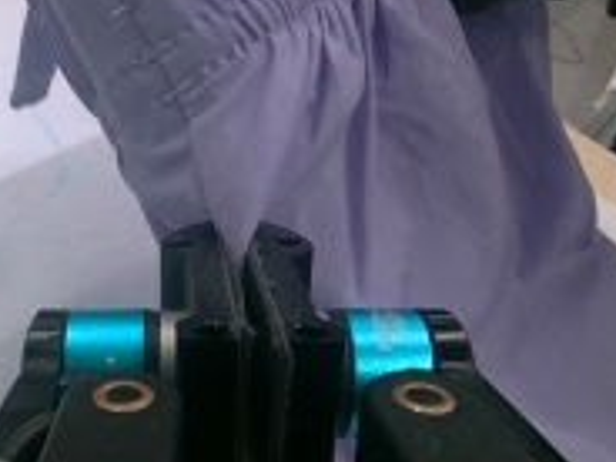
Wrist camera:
How far from the camera would you say the point at column 376, row 460 is? 3 inches
How far is the point at column 480, row 440 from me, looking through this camera? 3 inches
What's the range from the camera to the point at column 219, row 35? 5 inches
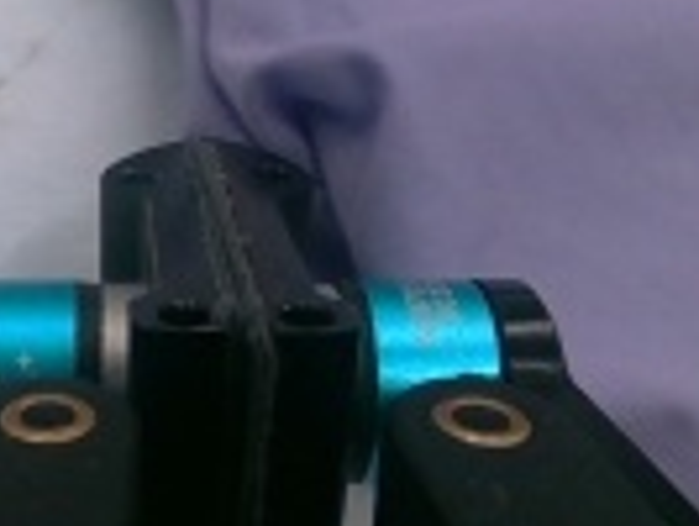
How far from the camera would you say the point at column 207, row 97 is? 4 inches
How far is the point at column 197, row 128 from me, looking through this camera? 4 inches
What's the range from the camera to the point at column 402, row 207? 5 inches
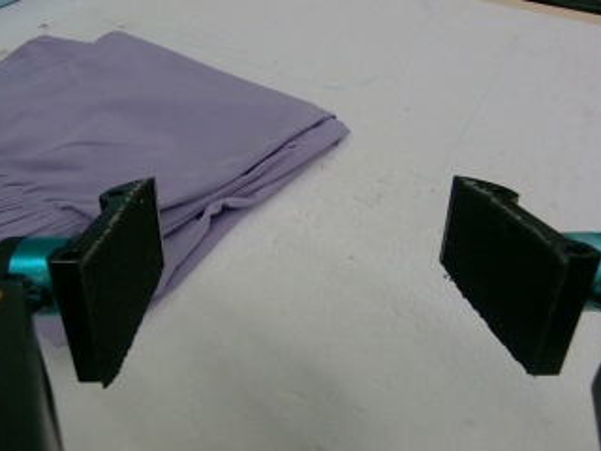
How far from the camera would you say the point at column 399, row 256 is? 8 inches
How far is the point at column 551, row 277 from me, looking through this camera? 3 inches
What's the range from the camera to the point at column 36, row 158? 9 inches
